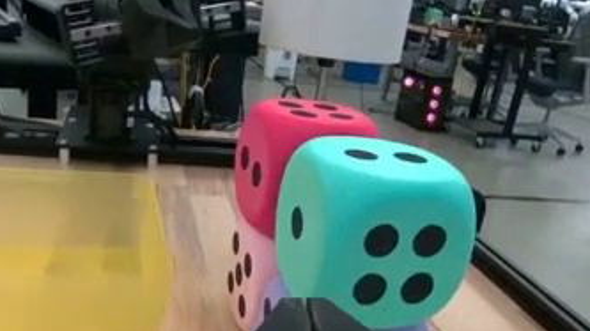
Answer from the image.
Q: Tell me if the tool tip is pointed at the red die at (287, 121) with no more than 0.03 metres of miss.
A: yes
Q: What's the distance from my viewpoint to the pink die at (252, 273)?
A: Depth: 0.375 metres.
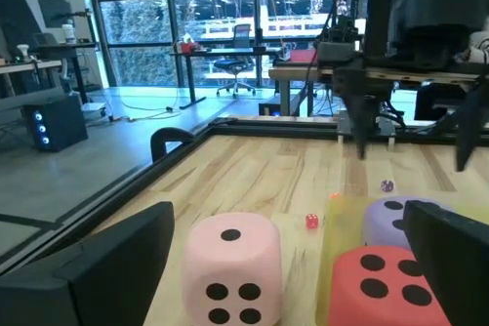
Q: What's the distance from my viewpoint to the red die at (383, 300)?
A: Depth: 0.198 metres.
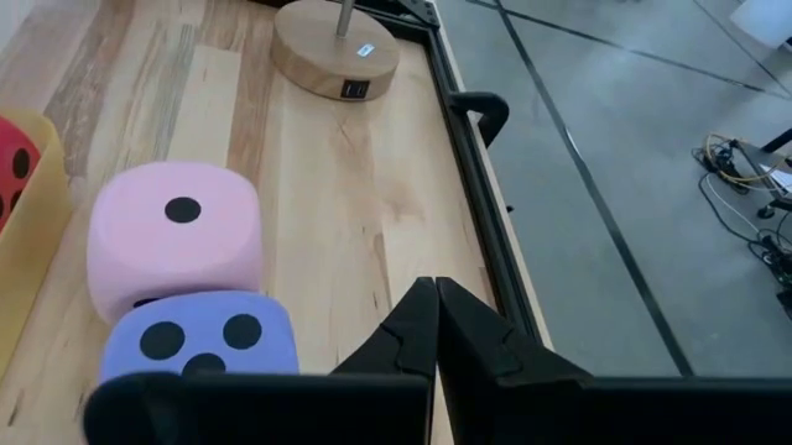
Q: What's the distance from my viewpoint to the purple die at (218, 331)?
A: Depth: 0.182 metres.
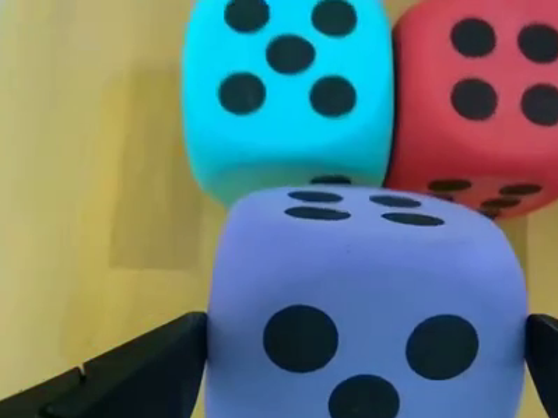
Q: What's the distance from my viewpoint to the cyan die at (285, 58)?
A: Depth: 0.163 metres.
